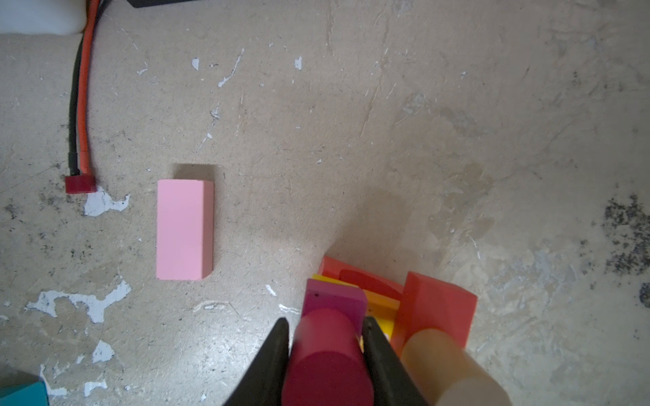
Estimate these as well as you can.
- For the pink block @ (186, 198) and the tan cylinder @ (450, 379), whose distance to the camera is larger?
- The pink block.
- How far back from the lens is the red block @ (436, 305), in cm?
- 10.7 centimetres.
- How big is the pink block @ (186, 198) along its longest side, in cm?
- 6.0 centimetres.
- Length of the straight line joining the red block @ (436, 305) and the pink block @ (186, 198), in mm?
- 153 millimetres.
